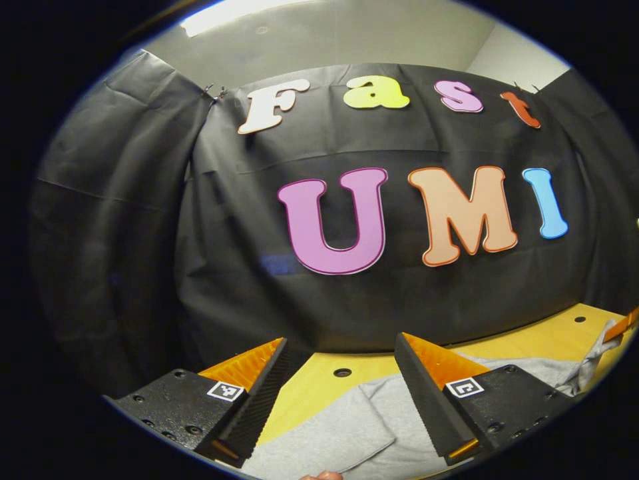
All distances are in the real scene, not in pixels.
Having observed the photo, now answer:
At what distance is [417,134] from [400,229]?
37.4 cm

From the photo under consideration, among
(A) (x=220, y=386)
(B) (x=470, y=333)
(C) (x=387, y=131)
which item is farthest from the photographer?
(C) (x=387, y=131)

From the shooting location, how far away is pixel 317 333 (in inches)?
24.04

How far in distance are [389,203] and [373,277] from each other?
23.1cm

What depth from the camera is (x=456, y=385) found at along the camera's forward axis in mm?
54

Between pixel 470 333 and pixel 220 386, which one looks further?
pixel 470 333

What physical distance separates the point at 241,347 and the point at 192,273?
0.32m

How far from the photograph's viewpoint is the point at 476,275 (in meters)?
0.47

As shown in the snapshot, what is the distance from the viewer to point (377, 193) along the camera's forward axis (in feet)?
1.83

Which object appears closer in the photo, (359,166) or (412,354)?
(412,354)

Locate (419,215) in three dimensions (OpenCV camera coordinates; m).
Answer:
(0.266, -0.078, 0.525)

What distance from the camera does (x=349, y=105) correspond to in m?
0.63

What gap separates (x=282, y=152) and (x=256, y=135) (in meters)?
0.16

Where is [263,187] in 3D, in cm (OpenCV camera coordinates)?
(-18.4, -19.3, 65.4)

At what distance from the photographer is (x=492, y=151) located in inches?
18.29

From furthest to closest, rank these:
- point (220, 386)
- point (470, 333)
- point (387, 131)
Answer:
point (387, 131), point (470, 333), point (220, 386)

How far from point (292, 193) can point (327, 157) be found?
0.17m

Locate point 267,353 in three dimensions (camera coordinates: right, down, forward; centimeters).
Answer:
(-3.5, 8.1, 11.5)

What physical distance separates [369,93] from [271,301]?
91.6 centimetres

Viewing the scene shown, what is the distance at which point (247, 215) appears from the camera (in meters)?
0.64

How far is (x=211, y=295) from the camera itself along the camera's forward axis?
1.996 ft

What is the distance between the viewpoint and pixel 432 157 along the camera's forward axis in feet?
1.75
